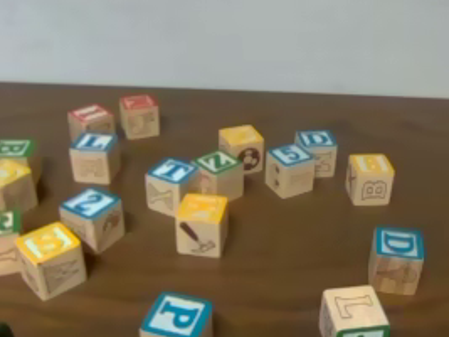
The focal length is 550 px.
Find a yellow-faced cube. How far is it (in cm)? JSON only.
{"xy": [200, 216], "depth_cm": 35.8}
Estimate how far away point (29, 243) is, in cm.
32.1
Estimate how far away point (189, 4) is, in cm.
57.3
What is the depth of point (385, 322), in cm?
28.9
